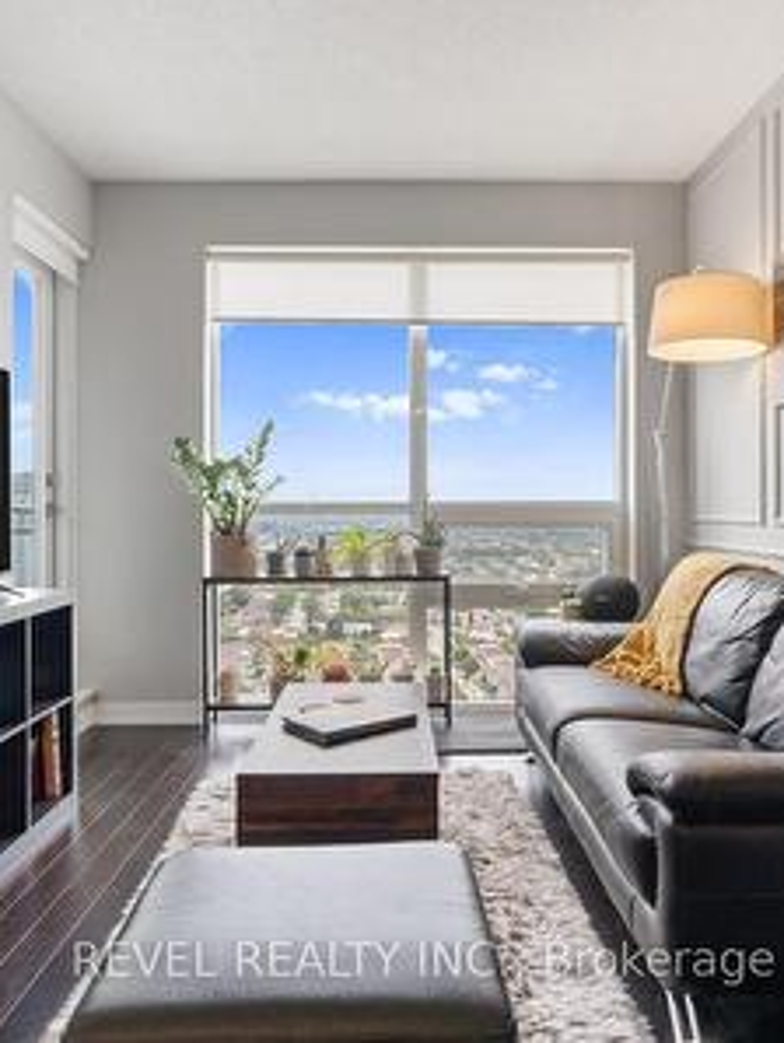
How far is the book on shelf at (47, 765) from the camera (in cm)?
303.7
